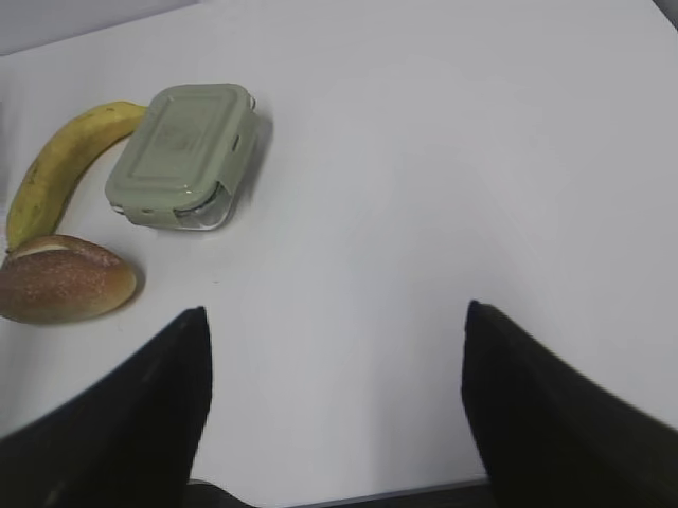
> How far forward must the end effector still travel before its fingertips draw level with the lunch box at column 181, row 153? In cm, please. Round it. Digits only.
31
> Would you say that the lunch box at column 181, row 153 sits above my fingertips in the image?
yes
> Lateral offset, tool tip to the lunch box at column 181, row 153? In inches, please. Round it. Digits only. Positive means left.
+5
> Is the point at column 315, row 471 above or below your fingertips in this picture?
below
